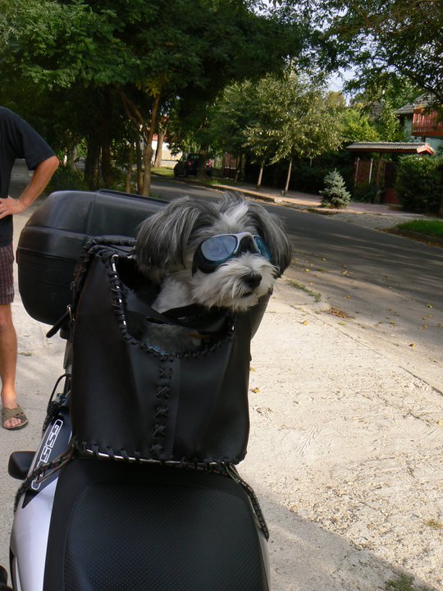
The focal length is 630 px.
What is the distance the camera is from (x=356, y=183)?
35156mm

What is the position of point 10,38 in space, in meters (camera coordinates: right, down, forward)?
(-4.21, -5.13, 12.49)

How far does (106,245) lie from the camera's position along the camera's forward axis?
1.84m

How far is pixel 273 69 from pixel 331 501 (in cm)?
1339

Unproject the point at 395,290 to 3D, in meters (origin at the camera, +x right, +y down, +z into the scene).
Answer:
(2.78, -0.07, 10.05)

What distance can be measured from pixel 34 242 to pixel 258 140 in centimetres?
3293

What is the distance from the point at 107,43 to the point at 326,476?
38.7 feet

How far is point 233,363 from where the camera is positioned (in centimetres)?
147

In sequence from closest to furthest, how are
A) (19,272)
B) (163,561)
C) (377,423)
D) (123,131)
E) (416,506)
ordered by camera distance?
(163,561) < (19,272) < (416,506) < (377,423) < (123,131)

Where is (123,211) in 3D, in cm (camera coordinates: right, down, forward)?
(-38, -33, 243)

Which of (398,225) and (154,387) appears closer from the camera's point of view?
(154,387)

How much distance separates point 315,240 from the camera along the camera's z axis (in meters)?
16.1

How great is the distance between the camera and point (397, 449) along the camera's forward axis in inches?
157

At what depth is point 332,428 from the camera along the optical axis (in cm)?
422

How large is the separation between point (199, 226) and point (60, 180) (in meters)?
18.2

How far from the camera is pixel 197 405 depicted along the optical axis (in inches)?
55.5

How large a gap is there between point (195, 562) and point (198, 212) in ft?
2.79

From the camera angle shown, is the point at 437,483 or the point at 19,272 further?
the point at 437,483

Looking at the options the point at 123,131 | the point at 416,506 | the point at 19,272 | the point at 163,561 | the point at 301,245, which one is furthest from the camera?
the point at 123,131

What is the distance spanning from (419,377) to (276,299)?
2809mm

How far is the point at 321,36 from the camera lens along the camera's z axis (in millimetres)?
14805

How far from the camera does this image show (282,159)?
38125 millimetres
